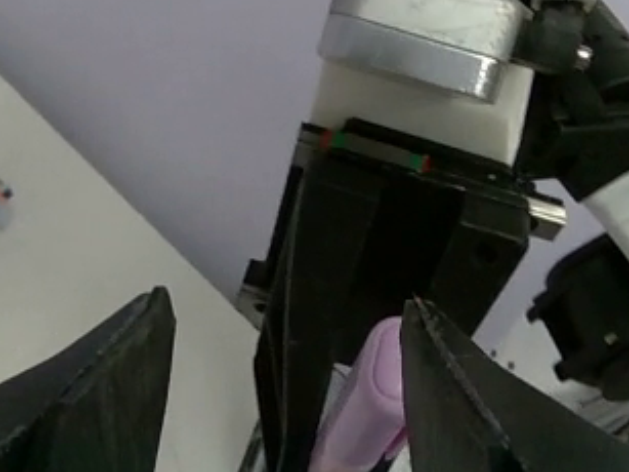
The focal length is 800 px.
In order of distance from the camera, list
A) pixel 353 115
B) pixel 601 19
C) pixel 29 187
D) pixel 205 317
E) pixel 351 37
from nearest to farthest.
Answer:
pixel 351 37 → pixel 353 115 → pixel 601 19 → pixel 29 187 → pixel 205 317

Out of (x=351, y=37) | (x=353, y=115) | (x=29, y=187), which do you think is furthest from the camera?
(x=29, y=187)

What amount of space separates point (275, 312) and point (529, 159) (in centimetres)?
12.0

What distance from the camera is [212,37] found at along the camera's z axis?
82.8 cm

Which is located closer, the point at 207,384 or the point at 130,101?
the point at 207,384

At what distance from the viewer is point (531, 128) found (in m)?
0.31

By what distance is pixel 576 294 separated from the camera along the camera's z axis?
520 millimetres

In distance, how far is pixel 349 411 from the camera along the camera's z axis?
19.9 centimetres

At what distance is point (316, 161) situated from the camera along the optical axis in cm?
21.6

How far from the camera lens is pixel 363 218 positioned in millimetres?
214

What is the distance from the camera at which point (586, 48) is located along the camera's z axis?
310 mm

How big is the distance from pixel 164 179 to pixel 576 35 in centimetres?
75.8

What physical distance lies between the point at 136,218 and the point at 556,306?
0.49m

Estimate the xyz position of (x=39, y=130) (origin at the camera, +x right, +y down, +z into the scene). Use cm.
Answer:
(-28.5, -11.0, 82.9)

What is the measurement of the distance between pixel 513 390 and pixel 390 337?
0.298 feet

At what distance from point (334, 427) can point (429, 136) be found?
0.08 meters

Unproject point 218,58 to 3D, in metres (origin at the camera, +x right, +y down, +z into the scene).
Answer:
(-0.101, -0.185, 0.835)

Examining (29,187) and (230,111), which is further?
(230,111)

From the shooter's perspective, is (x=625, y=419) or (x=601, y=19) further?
(x=625, y=419)

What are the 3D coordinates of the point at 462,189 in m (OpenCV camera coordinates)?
(0.040, -0.013, 0.217)

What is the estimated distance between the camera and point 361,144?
22.1cm

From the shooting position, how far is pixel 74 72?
0.87 meters

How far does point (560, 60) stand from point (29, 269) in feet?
1.99
